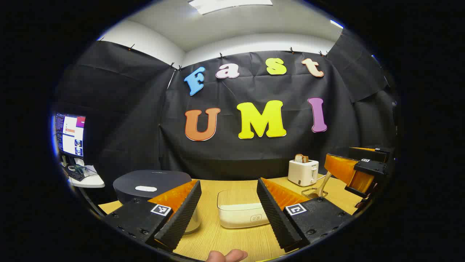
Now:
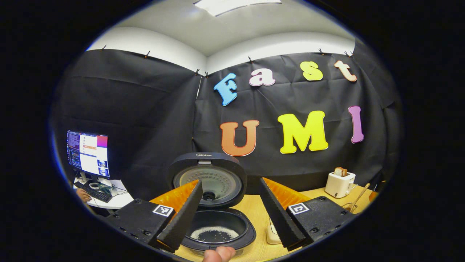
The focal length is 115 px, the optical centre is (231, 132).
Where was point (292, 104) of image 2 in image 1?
[251, 94]
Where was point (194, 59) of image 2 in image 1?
[172, 54]
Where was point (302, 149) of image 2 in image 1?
[259, 135]
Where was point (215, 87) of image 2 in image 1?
[186, 79]
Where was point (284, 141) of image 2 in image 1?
[242, 127]
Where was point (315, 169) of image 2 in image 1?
[274, 155]
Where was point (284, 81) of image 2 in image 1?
[247, 74]
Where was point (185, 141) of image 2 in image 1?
[152, 127]
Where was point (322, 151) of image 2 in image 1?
[280, 138]
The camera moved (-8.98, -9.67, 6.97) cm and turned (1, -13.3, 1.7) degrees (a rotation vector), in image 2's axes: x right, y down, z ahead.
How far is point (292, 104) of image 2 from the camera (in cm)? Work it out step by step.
Same point in image 1: (251, 94)
Lens distortion: too large to triangulate
Estimated depth ≈ 68.6 cm
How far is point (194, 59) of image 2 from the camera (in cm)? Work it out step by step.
Same point in image 1: (172, 54)
Lens distortion: too large to triangulate
Estimated depth ≈ 137.8 cm
